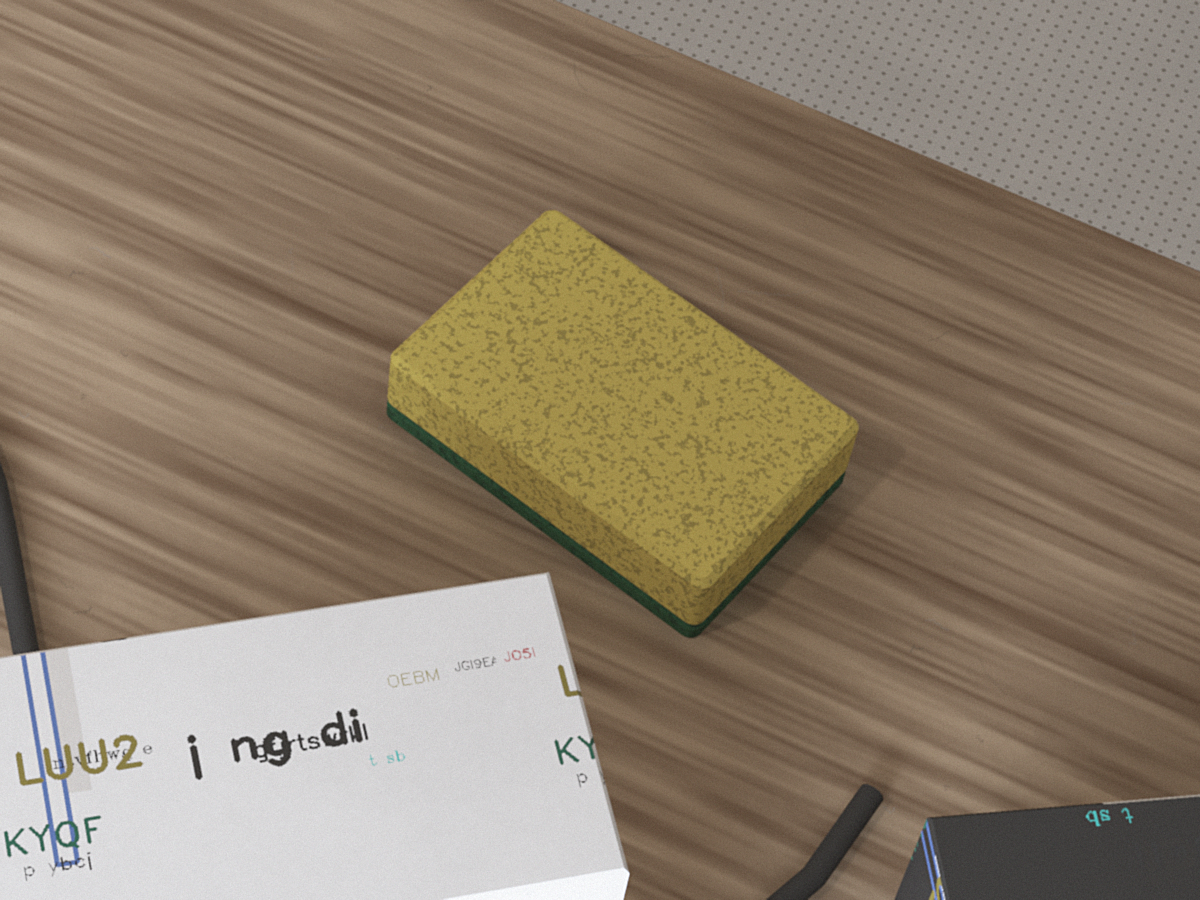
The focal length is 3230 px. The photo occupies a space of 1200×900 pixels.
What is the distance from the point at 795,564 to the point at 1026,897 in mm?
181

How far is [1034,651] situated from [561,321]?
0.154 meters

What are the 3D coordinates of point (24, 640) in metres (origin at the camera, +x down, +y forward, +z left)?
(0.048, 0.821, 0.146)

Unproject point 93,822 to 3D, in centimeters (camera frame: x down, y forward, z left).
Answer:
(6.5, 56.1, 8.8)

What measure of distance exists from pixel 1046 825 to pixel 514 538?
201mm

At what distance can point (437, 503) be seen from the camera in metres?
0.864

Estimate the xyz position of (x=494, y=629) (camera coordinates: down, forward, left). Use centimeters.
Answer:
(3.3, 59.1, 1.9)

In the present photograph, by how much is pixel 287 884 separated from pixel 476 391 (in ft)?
1.007

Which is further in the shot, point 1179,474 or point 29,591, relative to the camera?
point 1179,474

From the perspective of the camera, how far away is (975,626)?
860mm

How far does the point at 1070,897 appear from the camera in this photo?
70.3 cm

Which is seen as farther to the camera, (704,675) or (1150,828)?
(704,675)

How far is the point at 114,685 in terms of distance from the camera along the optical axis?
22.70 inches

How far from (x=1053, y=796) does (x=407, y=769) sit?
0.994 feet

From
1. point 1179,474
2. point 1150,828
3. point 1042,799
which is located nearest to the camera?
point 1150,828

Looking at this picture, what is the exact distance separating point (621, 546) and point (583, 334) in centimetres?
6.3

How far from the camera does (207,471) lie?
0.863 meters

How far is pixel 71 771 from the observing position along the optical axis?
56.6 cm

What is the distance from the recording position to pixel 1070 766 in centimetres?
83.9

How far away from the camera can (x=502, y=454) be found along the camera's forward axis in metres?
0.848

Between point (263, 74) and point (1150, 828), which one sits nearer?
point (1150, 828)

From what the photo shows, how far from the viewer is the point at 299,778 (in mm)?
570

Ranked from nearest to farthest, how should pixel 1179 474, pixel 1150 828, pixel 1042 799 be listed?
pixel 1150 828 < pixel 1042 799 < pixel 1179 474
